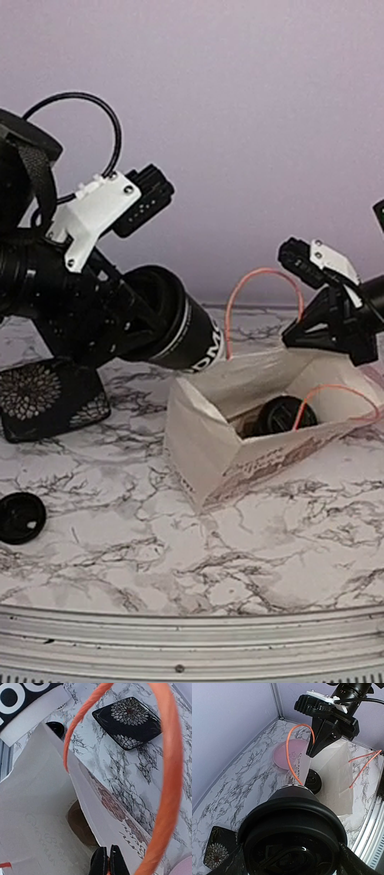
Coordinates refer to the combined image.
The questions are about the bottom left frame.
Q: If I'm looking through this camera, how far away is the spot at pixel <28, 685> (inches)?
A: 3.1 in, roughly.
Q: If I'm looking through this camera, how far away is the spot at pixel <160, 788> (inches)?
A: 16.8 in, roughly.
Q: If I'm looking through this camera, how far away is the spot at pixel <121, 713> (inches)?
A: 21.0 in, roughly.
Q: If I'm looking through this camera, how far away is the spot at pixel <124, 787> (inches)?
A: 16.9 in, roughly.
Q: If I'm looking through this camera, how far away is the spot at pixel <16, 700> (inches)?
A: 3.1 in, roughly.
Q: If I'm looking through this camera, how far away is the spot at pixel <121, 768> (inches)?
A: 17.8 in, roughly.
